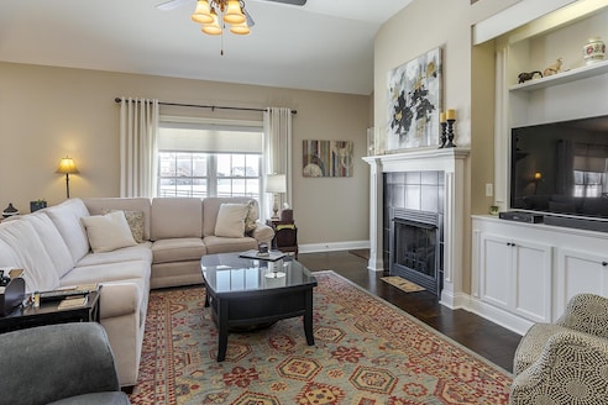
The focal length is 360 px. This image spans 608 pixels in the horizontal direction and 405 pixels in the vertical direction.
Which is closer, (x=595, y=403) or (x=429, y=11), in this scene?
(x=595, y=403)

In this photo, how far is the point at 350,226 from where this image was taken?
6.45 m

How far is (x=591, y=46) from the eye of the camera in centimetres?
260

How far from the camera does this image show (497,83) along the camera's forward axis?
11.0ft

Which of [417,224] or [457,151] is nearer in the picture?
[457,151]

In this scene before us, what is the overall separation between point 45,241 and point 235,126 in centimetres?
341

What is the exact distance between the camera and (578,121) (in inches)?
105

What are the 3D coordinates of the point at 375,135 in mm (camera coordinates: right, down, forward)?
(983, -931, 4938)

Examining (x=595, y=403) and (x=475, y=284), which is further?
(x=475, y=284)

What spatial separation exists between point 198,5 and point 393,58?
8.88 feet

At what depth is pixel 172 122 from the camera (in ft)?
18.1

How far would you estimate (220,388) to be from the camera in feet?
7.33

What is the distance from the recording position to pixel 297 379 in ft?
7.54

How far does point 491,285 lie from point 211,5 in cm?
331

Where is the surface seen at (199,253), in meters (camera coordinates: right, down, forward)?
(-1.18, 0.58, 4.25)

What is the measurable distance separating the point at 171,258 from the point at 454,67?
360 centimetres

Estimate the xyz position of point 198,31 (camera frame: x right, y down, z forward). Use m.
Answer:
(-1.38, -2.24, 4.73)

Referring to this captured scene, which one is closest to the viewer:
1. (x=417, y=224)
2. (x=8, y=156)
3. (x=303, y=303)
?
(x=303, y=303)

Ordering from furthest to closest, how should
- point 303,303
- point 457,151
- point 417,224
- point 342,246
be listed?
1. point 342,246
2. point 417,224
3. point 457,151
4. point 303,303

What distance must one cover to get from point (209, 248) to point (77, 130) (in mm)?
2730

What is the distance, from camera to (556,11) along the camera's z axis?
2.66 m

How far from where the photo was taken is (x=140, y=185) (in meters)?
5.34

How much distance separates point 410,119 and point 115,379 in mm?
3654
